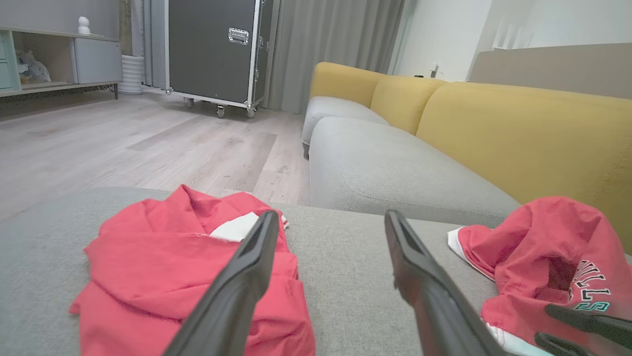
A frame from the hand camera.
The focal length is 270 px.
In camera coordinates, the black wheeled case at column 213, row 40 has a depth of 228.3 centimetres.
In camera coordinates, the grey sofa at column 385, row 168 has a depth of 73.3 centimetres.
In camera coordinates, the spot at pixel column 533, row 282 has a depth of 24.9 centimetres.
In camera coordinates, the white label at column 235, row 228 has a depth of 25.0 centimetres.
